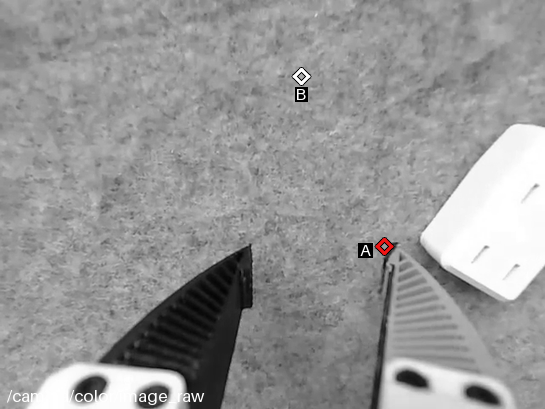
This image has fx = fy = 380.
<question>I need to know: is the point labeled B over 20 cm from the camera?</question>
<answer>no</answer>
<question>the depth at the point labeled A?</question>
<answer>approx. 13.5 cm</answer>
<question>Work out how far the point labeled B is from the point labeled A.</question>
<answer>approx. 6.4 cm</answer>
